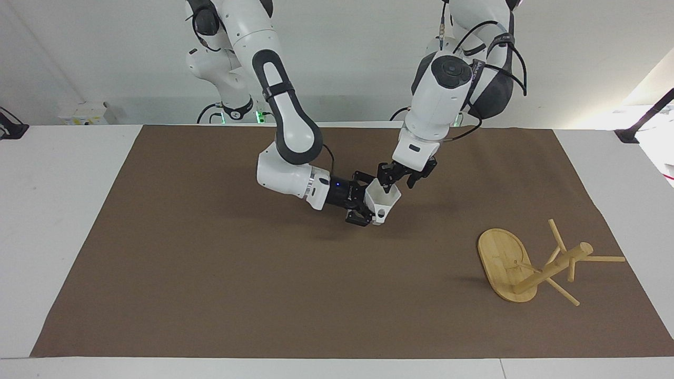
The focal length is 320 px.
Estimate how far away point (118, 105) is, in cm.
187.8
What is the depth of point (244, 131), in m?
1.221
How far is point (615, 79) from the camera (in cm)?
185.5
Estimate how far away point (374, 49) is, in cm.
166.3
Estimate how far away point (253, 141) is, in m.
1.192
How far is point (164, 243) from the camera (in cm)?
94.6
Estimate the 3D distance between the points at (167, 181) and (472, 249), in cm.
98.6
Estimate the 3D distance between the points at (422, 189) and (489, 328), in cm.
45.2
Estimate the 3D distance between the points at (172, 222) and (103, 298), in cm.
25.6
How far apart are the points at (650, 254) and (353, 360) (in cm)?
94.0
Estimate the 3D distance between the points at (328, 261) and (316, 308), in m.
0.134
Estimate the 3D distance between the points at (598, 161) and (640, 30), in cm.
99.6
